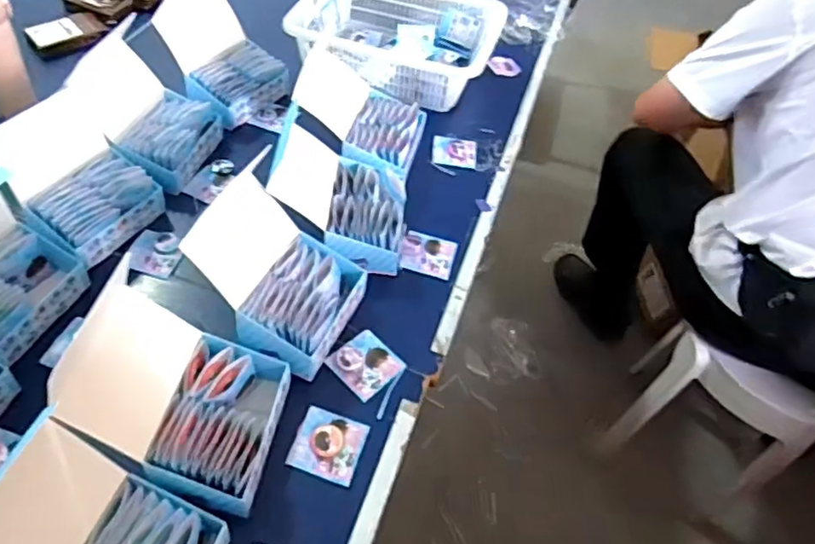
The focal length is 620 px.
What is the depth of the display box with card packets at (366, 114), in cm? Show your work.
Edges: (296, 80), (416, 152)
Actual span: about 21.1 cm
Span in the image = sqrt((416 - 296)^2 + (152 - 80)^2) = 140 px
Depth = focal length * actual span / span in the image = 620 * 21.1 / 140 = 93.4 cm
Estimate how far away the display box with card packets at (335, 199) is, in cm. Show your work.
Edges: (293, 103), (396, 274)
Actual span: about 26.4 cm
Span in the image = sqrt((396 - 293)^2 + (274 - 103)^2) = 200 px
Depth = focal length * actual span / span in the image = 620 * 26.4 / 200 = 81.8 cm
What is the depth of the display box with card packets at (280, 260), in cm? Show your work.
Edges: (216, 196), (332, 347)
Actual span: about 22.0 cm
Span in the image = sqrt((332 - 216)^2 + (347 - 196)^2) = 190 px
Depth = focal length * actual span / span in the image = 620 * 22.0 / 190 = 71.8 cm
